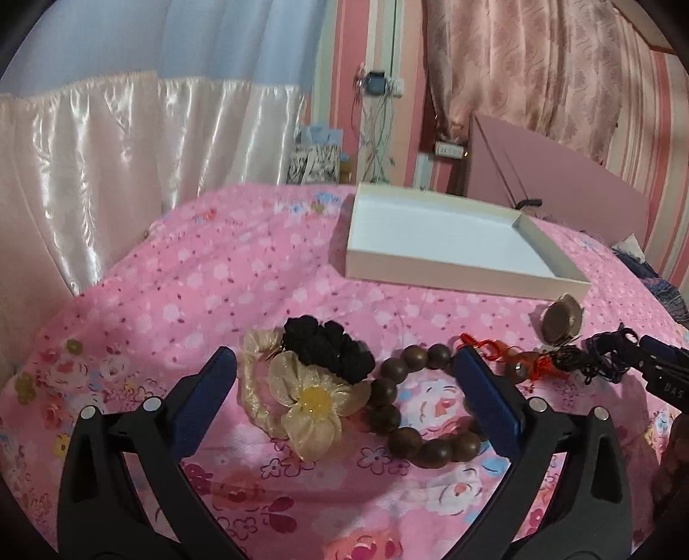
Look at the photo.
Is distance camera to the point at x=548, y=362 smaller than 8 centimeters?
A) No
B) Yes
A) No

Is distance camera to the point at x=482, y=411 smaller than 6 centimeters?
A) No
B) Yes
A) No

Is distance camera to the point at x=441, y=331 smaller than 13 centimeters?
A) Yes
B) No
B) No

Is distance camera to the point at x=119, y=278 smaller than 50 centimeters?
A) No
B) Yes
B) Yes

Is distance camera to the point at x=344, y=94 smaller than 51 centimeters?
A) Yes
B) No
B) No

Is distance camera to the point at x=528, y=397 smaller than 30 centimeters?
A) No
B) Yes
B) Yes

